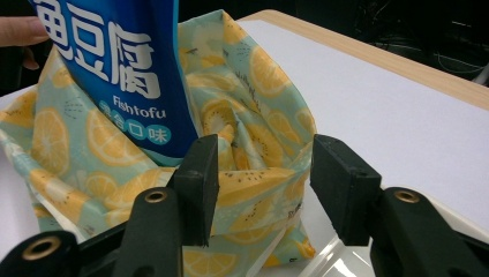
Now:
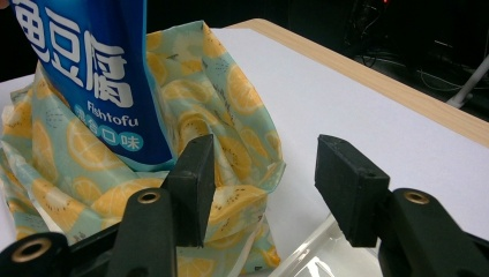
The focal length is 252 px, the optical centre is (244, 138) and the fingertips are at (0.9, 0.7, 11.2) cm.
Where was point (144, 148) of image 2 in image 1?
[172, 141]
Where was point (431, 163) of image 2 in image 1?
[465, 145]
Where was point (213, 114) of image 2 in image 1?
[239, 102]
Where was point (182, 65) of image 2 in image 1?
[202, 59]
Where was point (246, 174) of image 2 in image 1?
[277, 166]
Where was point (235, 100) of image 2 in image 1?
[260, 84]
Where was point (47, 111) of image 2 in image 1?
[67, 101]
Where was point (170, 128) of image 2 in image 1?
[196, 118]
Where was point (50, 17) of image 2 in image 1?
[72, 13]
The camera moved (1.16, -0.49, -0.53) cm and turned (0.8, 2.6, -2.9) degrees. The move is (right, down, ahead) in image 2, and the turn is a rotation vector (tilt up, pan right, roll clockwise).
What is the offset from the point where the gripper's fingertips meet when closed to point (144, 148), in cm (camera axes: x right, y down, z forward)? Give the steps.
Match in image 1: (172, 141)
Lens distortion: small
Corrected for the turn = (172, 141) rotated by (-0.8, -2.6, 2.9) degrees = (159, 141)
Shift in x = 159 - 144 = 15 px
Pixels from centre = 159 - 244 = -85 px
Depth = (focal length * move right - pixels from centre * move ahead) / shift = (252 * 1.16 - (-85) * (-0.53)) / 15 = (292.32 - 45.05) / 15 = 247.27 / 15 = 16.5 cm
Right of the camera = (x - centre x) * depth / focal length = (144 - 244) * 16.5 / 252 = -6.5 cm
Down from the camera = (y - centre y) * depth / focal length = (148 - 138) * 16.5 / 252 = 0.7 cm
Offset = (right, down, depth) - fingertips = (-6.5, 0.7, 16.5) - (0.9, 0.7, 11.2) = (-7.4, 0.0, 5.3) cm
Between the fingers? no
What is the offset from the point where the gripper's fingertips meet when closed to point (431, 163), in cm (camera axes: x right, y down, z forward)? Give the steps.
Match in image 1: (465, 145)
Lens distortion: small
Corrected for the turn = (465, 145) rotated by (-0.8, -2.6, 2.9) degrees = (445, 159)
Shift in x = 445 - 431 = 14 px
Pixels from centre = 445 - 244 = 201 px
Depth = (focal length * move right - pixels from centre * move ahead) / shift = (252 * 1.16 - 201 * (-0.53)) / 14 = (292.32 - (-106.53)) / 14 = 398.85 / 14 = 28.5 cm
Right of the camera: about 21.5 cm
Down from the camera: about 2.9 cm
Offset = (right, down, depth) - fingertips = (21.5, 2.9, 28.5) - (0.9, 0.7, 11.2) = (20.6, 2.2, 17.3) cm
Between the fingers? no
